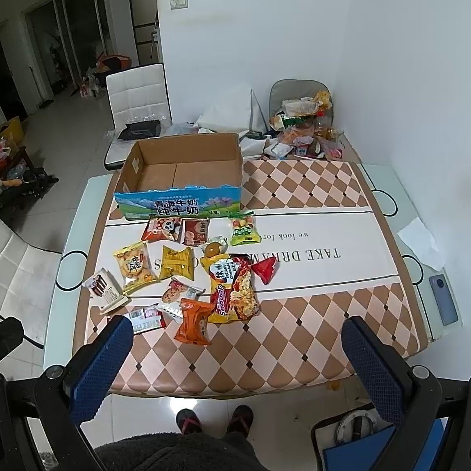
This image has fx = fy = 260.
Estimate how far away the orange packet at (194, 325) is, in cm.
56.0
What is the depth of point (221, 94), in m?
1.275
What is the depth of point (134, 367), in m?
0.485
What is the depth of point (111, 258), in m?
0.649
